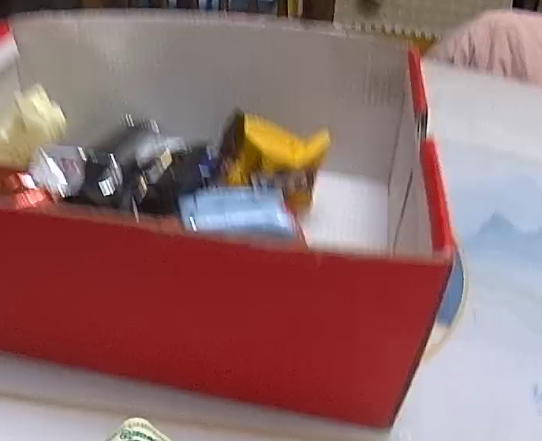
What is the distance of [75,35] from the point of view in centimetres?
38.6

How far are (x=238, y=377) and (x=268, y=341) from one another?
0.109ft

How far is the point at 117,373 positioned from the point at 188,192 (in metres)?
0.118

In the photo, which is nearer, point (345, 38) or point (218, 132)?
point (345, 38)

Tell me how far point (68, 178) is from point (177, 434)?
0.147 metres

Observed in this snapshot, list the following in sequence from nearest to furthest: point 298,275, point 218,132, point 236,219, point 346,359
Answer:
point 298,275 < point 346,359 < point 236,219 < point 218,132

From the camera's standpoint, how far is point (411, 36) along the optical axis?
76.84 inches

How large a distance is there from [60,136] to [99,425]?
7.71 inches

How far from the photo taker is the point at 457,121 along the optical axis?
1.703ft

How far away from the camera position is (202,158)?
0.344m

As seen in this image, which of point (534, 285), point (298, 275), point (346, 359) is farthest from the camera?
point (534, 285)

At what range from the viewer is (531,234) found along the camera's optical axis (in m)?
0.399

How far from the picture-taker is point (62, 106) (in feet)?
1.374

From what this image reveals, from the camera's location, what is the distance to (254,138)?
1.105 feet

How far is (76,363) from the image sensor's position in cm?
27.0

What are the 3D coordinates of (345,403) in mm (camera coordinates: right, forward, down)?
(35, 252, 79)

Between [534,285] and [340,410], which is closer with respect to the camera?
[340,410]

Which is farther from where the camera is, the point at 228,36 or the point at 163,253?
the point at 228,36

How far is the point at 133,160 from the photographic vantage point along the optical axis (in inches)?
13.25

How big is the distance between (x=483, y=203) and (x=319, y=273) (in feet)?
0.861

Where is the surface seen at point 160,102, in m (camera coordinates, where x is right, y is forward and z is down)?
(-0.075, 0.410, -0.085)

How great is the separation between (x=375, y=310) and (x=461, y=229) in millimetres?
208

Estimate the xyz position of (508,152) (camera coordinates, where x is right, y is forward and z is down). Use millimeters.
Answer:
(209, 487, -68)
